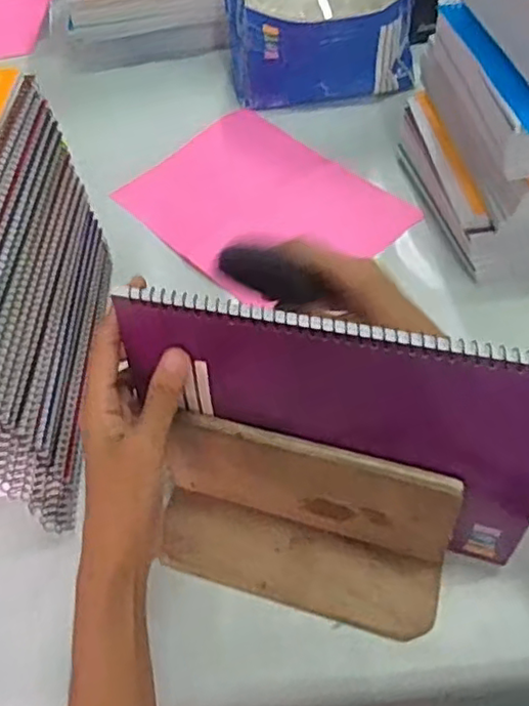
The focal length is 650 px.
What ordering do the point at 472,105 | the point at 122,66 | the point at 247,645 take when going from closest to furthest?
the point at 247,645
the point at 472,105
the point at 122,66

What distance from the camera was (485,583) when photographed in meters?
0.467

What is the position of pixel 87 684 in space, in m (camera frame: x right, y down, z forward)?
(-0.090, 0.166, 0.348)

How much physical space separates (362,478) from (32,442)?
0.736 feet

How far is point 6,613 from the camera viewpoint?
0.503m

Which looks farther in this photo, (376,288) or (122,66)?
(122,66)

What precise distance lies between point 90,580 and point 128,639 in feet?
0.122

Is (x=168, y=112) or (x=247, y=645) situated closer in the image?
(x=247, y=645)

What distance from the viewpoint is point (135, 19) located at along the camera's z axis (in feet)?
2.621

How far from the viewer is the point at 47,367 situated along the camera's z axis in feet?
1.590

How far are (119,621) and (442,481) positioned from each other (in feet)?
0.636

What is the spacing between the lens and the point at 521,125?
0.478 m

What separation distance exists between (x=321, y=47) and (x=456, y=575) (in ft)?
1.760

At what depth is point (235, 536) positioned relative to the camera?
1.605 feet

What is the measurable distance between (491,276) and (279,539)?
298mm

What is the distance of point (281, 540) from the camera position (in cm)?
48.6

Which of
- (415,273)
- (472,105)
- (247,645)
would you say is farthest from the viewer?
(415,273)

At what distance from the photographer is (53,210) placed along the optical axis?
1.652 ft

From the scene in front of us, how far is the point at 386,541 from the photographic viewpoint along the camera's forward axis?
462 millimetres

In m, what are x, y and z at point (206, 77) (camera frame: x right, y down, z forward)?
(-0.079, -0.375, 0.853)

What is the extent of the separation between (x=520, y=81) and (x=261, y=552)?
1.348ft

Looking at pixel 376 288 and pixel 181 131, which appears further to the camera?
pixel 181 131

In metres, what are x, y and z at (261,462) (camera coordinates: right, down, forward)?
(-0.003, 0.070, 0.435)
